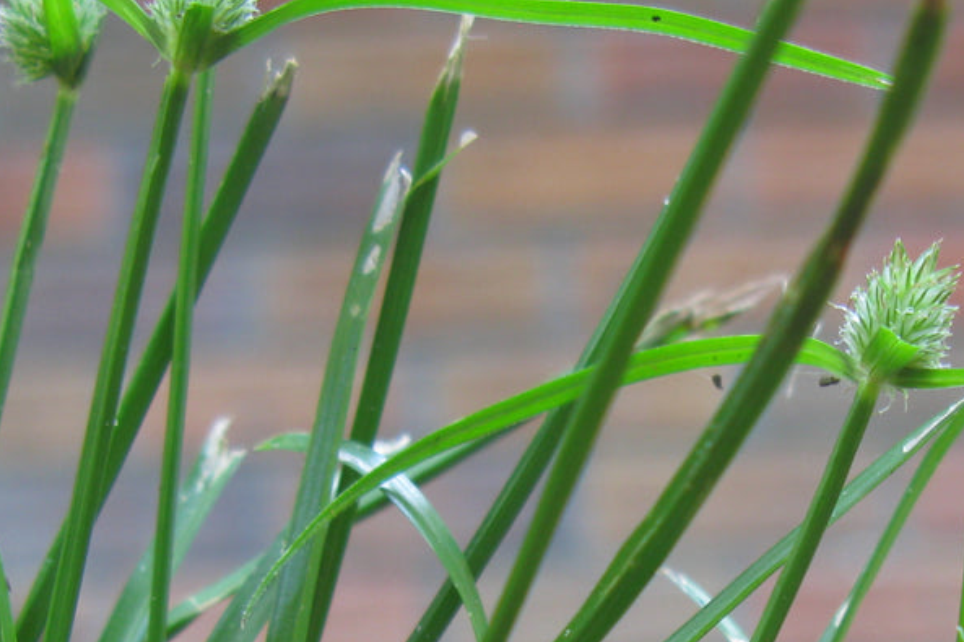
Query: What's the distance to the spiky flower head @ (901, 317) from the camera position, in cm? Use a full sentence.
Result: Along the camera's viewing axis, the spiky flower head @ (901, 317) is 11.1 cm out.
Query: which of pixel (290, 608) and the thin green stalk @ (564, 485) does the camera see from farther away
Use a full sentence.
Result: Between pixel (290, 608) and the thin green stalk @ (564, 485), the greater distance from the camera belongs to pixel (290, 608).
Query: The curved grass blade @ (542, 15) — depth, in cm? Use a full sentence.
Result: The range from the camera to the curved grass blade @ (542, 15) is 11.8 cm.
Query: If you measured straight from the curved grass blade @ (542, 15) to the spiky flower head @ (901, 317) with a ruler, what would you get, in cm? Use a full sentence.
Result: The real-world distance between the curved grass blade @ (542, 15) and the spiky flower head @ (901, 317) is approximately 2.6 cm.
